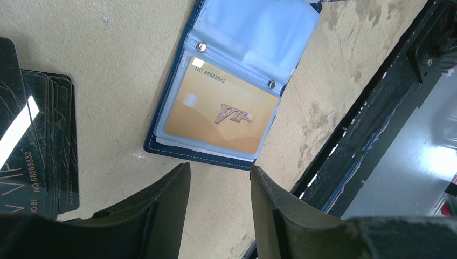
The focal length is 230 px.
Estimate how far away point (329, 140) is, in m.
0.279
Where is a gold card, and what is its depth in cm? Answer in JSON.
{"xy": [222, 109], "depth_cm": 17.4}
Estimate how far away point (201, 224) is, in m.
0.215
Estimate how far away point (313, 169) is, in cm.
28.1
